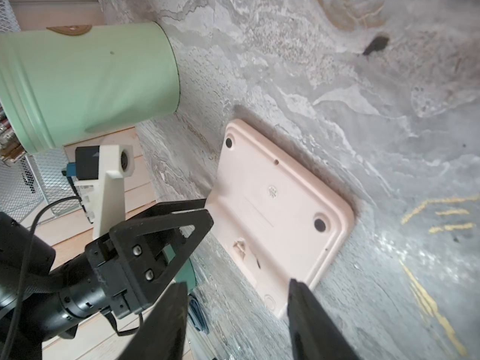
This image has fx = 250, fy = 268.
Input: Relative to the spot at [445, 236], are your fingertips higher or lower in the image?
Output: lower
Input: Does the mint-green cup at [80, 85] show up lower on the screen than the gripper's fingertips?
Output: no
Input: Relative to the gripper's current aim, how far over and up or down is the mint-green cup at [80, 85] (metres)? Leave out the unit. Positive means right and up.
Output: (-0.147, 0.035)
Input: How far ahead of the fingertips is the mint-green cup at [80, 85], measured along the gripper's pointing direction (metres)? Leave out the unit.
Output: 0.168
